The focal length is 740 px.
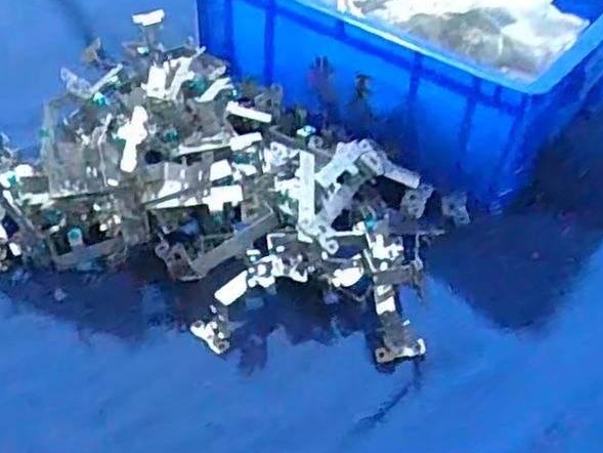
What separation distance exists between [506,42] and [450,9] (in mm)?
54

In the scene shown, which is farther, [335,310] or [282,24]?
[282,24]

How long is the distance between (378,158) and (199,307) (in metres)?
0.18

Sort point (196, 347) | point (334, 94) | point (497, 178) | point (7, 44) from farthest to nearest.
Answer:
point (7, 44), point (334, 94), point (497, 178), point (196, 347)

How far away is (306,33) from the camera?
0.63 meters

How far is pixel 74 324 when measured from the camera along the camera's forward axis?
21.04 inches

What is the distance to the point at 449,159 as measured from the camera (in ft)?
1.92

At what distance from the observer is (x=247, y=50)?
679 mm

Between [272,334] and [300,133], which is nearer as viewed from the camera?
[272,334]

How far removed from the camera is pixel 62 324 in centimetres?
53.4

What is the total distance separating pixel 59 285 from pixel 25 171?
101 millimetres

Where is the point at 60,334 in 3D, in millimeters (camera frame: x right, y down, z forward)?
(-176, 79, 530)

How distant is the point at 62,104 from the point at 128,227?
135mm

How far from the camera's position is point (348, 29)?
1.959ft

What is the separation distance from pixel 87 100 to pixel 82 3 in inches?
10.95

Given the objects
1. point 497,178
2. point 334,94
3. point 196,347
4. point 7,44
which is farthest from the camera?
point 7,44

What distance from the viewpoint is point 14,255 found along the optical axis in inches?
22.09

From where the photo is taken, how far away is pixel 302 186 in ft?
1.75

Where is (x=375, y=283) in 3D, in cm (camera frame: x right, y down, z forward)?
(5.1, 3.9, 52.2)

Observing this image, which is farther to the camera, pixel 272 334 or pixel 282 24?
pixel 282 24

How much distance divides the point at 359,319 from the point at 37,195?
0.856ft

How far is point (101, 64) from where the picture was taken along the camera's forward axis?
67.3 centimetres

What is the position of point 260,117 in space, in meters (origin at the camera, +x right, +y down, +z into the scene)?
(-0.034, -0.092, 0.614)
